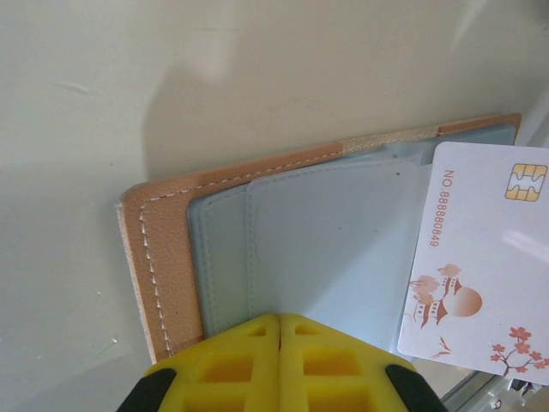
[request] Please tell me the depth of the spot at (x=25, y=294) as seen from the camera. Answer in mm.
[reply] Roughly 62 millimetres.
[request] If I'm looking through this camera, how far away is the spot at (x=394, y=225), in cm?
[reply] Roughly 10.9 centimetres.
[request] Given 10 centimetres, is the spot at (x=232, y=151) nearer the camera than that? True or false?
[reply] true
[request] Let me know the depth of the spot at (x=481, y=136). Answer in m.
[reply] 0.124 metres or so.
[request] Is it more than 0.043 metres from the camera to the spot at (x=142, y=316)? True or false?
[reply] true
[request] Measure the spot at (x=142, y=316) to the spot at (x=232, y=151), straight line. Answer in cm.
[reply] approx 4.1 centimetres
